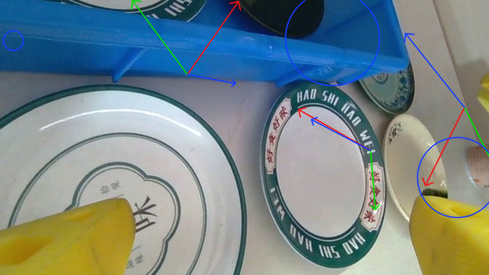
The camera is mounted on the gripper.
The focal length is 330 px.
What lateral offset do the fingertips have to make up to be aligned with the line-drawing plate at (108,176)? 10.4 cm to the left
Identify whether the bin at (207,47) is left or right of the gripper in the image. left
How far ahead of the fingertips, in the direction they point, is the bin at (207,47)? 10.3 cm
